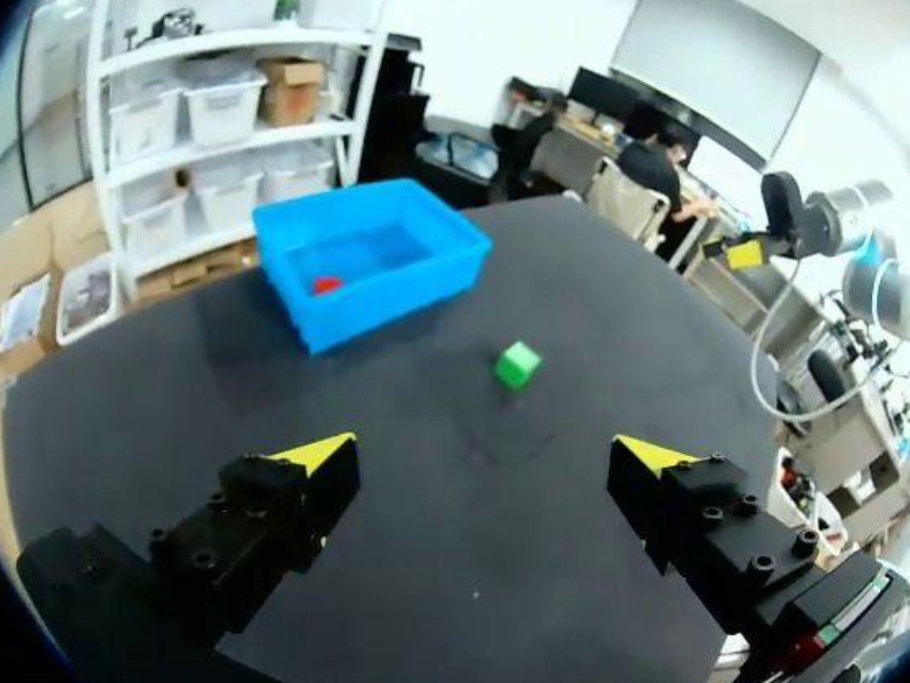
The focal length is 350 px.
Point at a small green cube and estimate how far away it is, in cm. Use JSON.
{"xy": [519, 362], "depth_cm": 33.3}
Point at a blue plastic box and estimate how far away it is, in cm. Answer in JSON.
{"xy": [400, 250], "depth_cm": 44.4}
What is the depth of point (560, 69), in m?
2.413
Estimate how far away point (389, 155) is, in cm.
162.1
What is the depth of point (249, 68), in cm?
87.9
